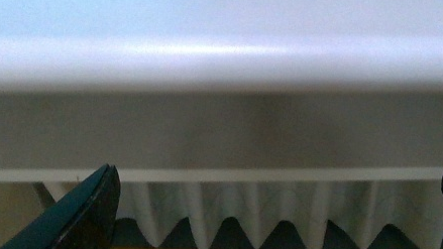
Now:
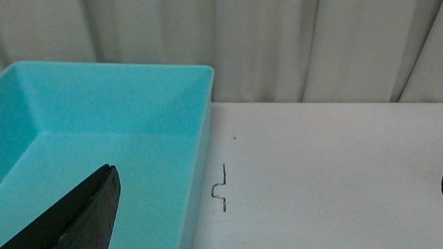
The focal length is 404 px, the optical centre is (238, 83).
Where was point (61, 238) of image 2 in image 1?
on the gripper
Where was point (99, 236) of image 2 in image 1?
on the gripper
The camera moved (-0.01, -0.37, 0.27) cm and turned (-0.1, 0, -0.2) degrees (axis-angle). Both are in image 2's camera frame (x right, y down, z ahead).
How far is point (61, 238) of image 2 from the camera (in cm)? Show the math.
In image 1: it moves with the camera, so can't triangulate
Depth: about 7.3 cm
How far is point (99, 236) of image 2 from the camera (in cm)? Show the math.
In image 1: it moves with the camera, so can't triangulate
Depth: about 8.8 cm
